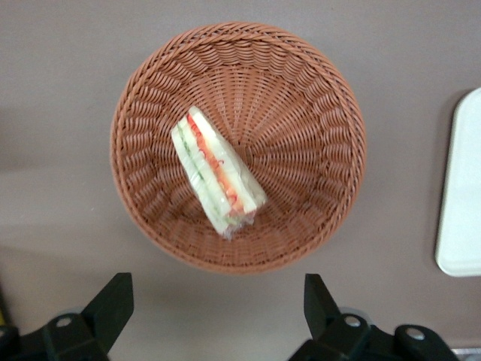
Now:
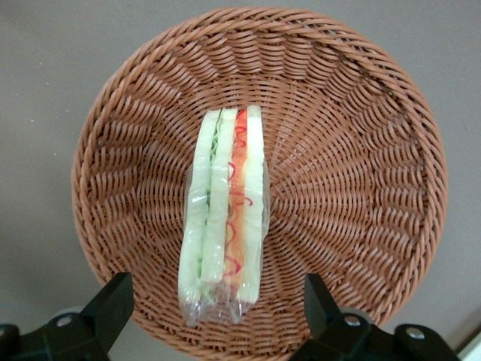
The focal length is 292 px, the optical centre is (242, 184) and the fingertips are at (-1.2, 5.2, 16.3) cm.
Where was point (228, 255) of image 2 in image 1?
[228, 196]
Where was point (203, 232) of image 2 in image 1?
[208, 194]
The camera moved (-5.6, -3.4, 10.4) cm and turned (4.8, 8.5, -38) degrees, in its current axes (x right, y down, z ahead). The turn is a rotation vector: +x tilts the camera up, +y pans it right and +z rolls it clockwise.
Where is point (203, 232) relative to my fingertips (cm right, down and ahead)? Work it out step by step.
In image 1: (208, 194)
Lens distortion: small
Corrected for the turn = (208, 194) rotated by (-4.8, -8.5, 38) degrees = (159, 179)
Disparity in y = 179 − 232 = -53 px
Pixels from centre = 179 − 184 = -5 px
Depth = (focal length × move down − pixels from centre × move ahead) ÷ disparity = (292 × (-3.4) − (-5) × 10.4) ÷ (-53) = (-992.8 − (-52)) ÷ (-53) = -940.8 ÷ (-53) = 17.8 cm
Right of the camera = (x − centre x) × depth ÷ focal length = (203 − 242) × 17.8 ÷ 292 = -2.4 cm
Down from the camera = (y − centre y) × depth ÷ focal length = (232 − 184) × 17.8 ÷ 292 = 2.9 cm
From the fingertips = (right, down, depth) − fingertips = (-2.4, 2.9, 17.8) − (-1.2, 5.2, 16.3) = (-1.2, -2.3, 1.5) cm
Between the fingers? no
